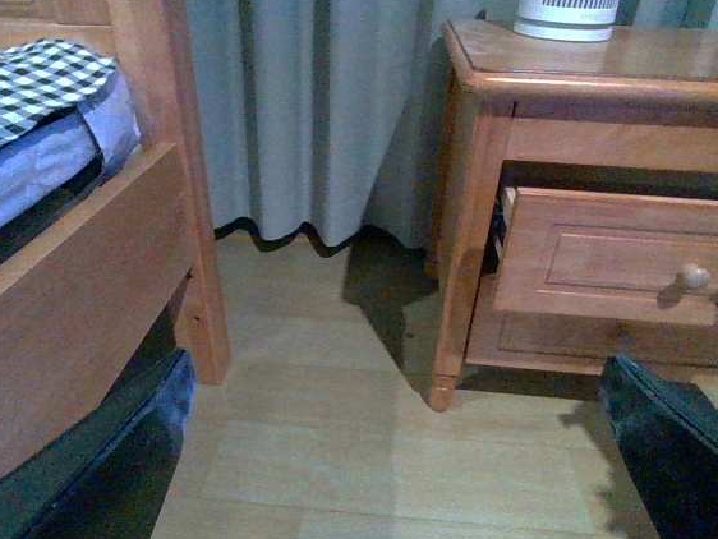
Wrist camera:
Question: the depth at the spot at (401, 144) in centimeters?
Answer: 99.7 centimetres

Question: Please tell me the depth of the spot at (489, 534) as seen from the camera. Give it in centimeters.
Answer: 60.4 centimetres

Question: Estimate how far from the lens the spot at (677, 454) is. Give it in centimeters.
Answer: 8.0 centimetres

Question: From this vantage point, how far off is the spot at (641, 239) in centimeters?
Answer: 54.7 centimetres

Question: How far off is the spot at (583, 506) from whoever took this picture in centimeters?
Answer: 63.6 centimetres

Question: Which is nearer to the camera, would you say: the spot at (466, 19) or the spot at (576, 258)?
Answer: the spot at (576, 258)

